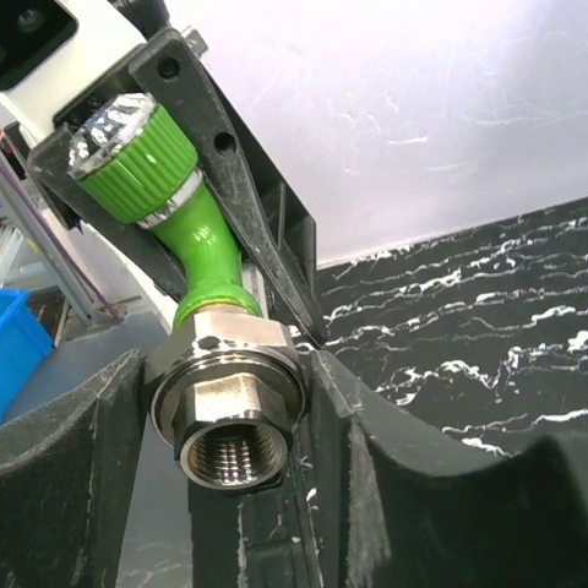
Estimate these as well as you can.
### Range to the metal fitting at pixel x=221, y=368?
Close to 12.0 cm.

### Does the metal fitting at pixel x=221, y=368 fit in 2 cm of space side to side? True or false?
False

